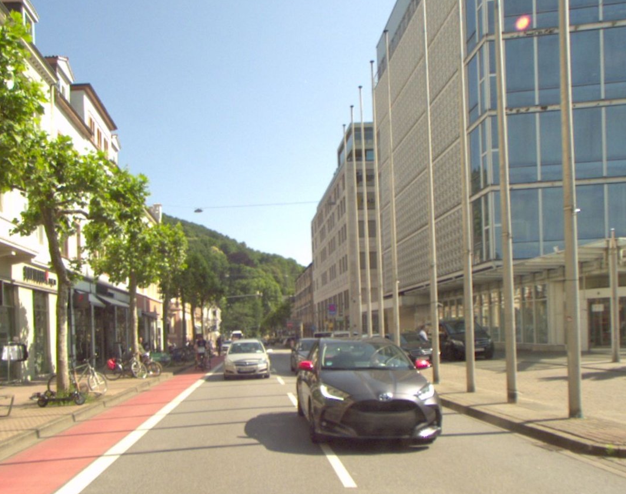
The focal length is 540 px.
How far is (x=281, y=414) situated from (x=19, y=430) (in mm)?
5128

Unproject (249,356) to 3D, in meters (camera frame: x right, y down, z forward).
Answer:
(-2.44, 4.05, 19.40)

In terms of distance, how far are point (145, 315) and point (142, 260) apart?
24801 millimetres

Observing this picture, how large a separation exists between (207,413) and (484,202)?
25233mm

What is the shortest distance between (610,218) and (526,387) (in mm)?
20465

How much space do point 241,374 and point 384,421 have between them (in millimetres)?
12201

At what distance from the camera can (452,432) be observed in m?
8.77

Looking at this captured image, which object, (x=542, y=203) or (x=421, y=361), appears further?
(x=542, y=203)

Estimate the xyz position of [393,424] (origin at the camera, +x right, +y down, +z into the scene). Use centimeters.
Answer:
(107, 242, 717)

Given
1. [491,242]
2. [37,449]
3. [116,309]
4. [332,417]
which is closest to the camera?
[332,417]

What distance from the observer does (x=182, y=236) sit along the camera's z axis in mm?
21489

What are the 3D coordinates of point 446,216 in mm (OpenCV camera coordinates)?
(8759, -1766, 38858)

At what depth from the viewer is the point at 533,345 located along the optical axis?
2871 centimetres

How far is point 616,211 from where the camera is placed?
106 ft

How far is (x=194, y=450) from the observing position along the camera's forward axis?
7.39m

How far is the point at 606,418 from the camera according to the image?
384 inches

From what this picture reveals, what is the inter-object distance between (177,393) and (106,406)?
11.5 ft

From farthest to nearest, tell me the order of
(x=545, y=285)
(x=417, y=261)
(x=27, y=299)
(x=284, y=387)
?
(x=417, y=261) → (x=545, y=285) → (x=27, y=299) → (x=284, y=387)

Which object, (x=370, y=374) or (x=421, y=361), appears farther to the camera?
(x=421, y=361)

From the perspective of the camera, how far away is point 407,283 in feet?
155

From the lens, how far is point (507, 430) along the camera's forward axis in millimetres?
8447

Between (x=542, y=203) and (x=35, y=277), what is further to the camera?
(x=542, y=203)

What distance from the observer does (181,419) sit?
414 inches
